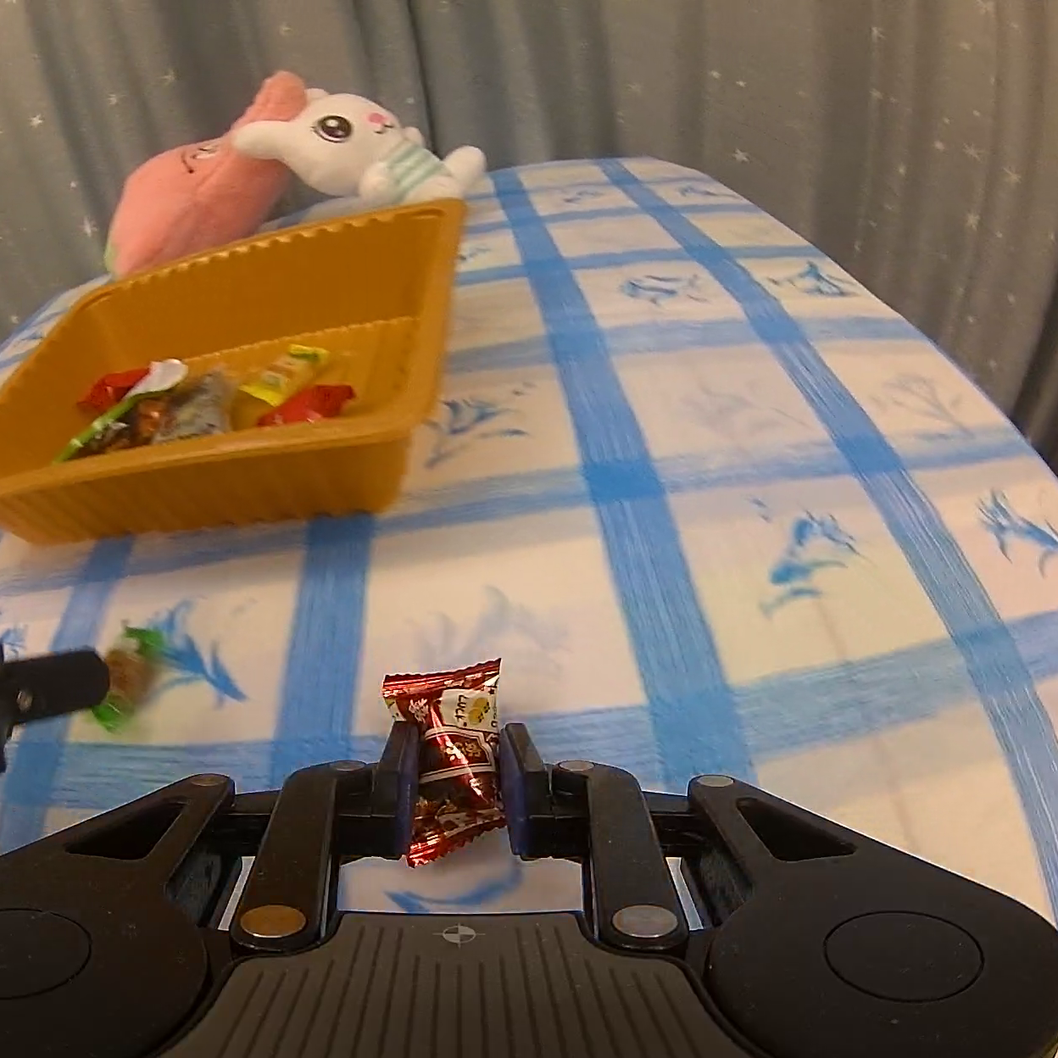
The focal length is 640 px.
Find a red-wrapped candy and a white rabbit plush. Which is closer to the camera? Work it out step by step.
Red-wrapped candy: at (452, 705), depth ≈ 14.4 cm
White rabbit plush: at (343, 143), depth ≈ 38.2 cm
Compare the depths: 14.4 < 38.2
Closer: red-wrapped candy
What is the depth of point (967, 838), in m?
0.13
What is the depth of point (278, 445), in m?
0.19
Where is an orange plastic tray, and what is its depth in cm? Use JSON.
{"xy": [363, 288], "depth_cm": 33.7}
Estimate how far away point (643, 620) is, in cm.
20.0
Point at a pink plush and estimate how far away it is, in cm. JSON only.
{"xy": [197, 197], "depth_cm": 42.2}
